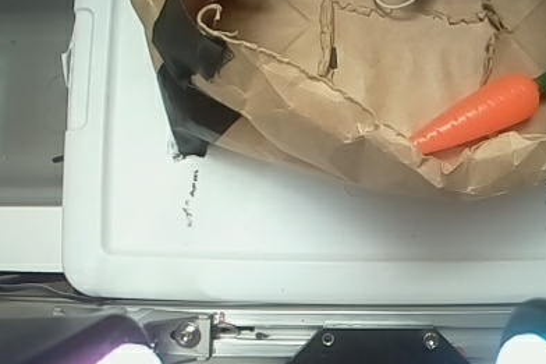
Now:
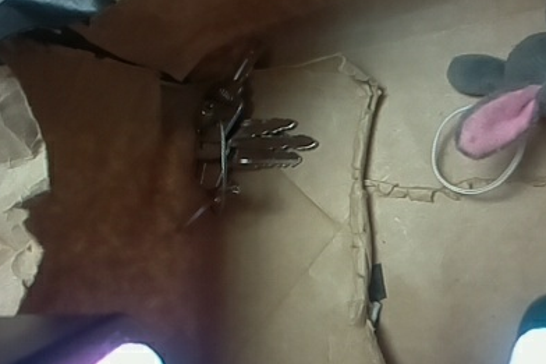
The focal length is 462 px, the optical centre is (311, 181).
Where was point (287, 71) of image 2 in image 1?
out of view
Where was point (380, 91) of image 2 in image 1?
out of view
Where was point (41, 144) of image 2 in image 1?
out of view
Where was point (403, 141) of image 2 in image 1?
out of view
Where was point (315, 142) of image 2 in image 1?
out of view
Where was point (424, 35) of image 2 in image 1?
out of view
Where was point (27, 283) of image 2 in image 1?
out of view
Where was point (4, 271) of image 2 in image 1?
out of view
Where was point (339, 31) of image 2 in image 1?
out of view
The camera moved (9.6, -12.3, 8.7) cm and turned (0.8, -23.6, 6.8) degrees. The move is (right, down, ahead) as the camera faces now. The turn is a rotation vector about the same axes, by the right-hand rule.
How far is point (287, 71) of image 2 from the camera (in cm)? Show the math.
In image 1: out of view, so can't triangulate
Depth ≈ 20.4 cm
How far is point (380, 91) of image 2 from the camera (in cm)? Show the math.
In image 1: out of view, so can't triangulate
Depth ≈ 18.7 cm
